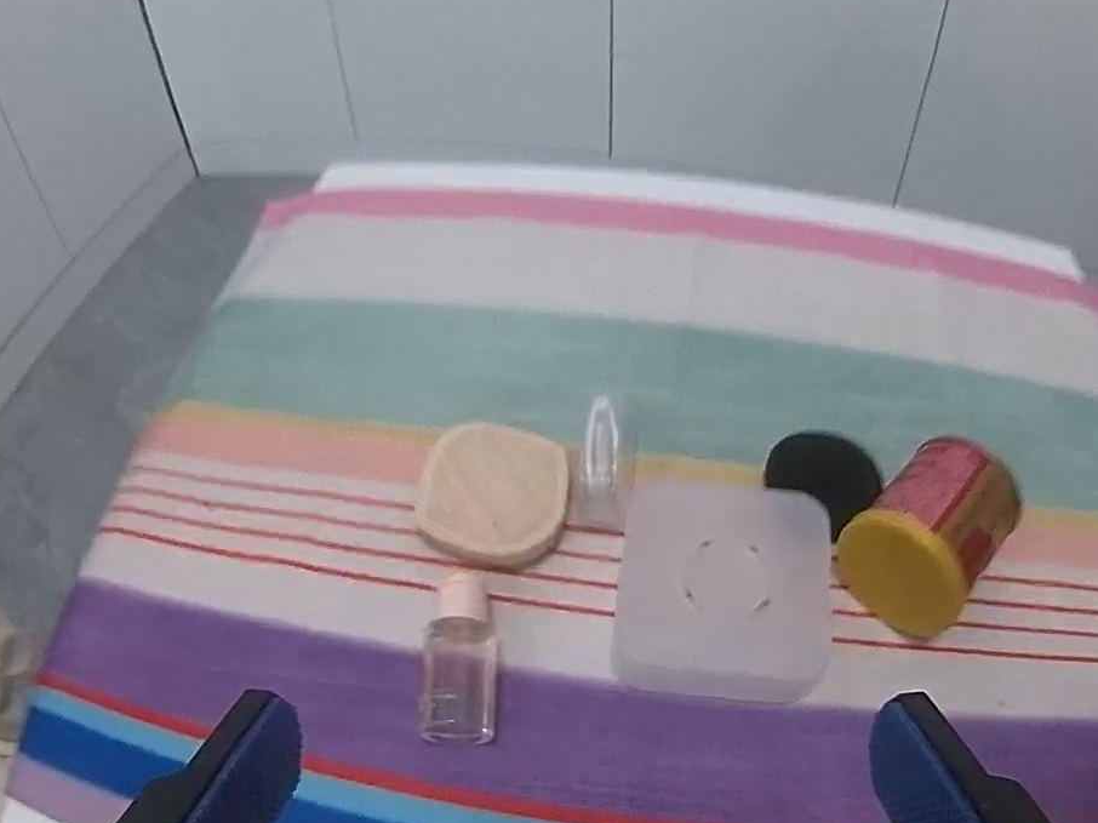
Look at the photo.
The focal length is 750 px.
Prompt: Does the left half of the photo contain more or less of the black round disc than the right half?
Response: less

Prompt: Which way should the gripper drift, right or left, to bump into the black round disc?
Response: right

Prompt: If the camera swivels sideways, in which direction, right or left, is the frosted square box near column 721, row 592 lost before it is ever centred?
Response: left

